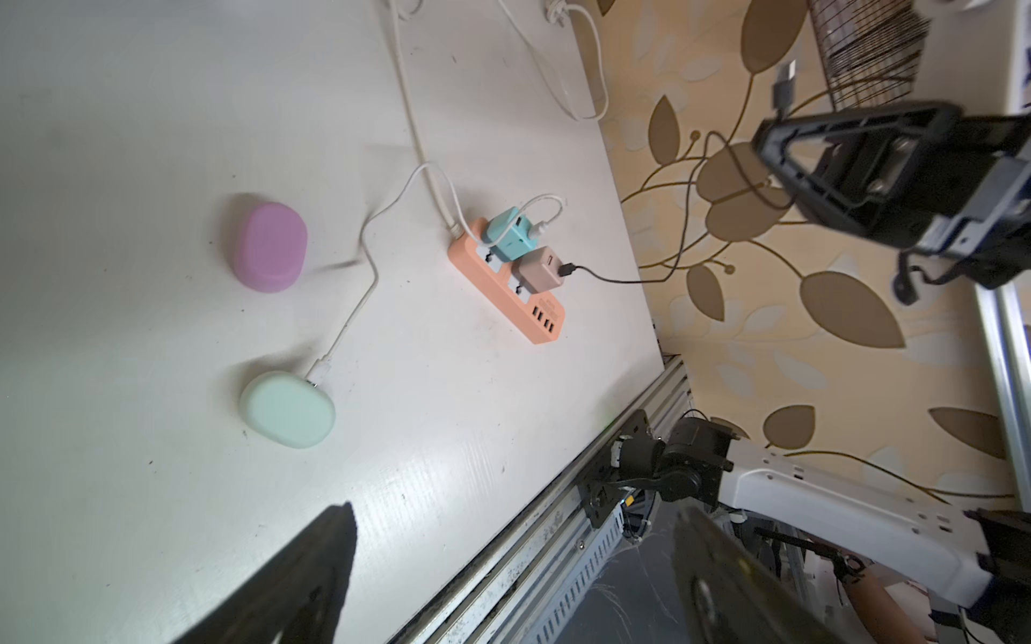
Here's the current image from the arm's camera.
Is the pale mint oval case at (288, 410) positioned on the right or on the left of the orange power strip, as seen in the image?
[A] right
[B] left
B
Is the teal adapter narrow enough for the jaws at an opening of 77 mm?
[A] No
[B] Yes
B
camera frame: the location of the teal adapter at (513, 244) relative to the orange power strip at (535, 312), as left/right, up/down, forward/back distances?
[A] 25 mm left, 62 mm down, 56 mm back
[B] 25 mm left, 62 mm up, 56 mm back
[C] 25 mm right, 62 mm up, 56 mm back
[D] 25 mm right, 62 mm down, 56 mm back
B
Considering only the vertical axis of the image, is the orange power strip down or up from the pale mint oval case at (288, 410)?
[A] down
[B] up
B
In camera depth, does carrying the teal adapter to the pale mint oval case at (288, 410) take it farther from the lens or closer to the lens?
[A] closer
[B] farther
A
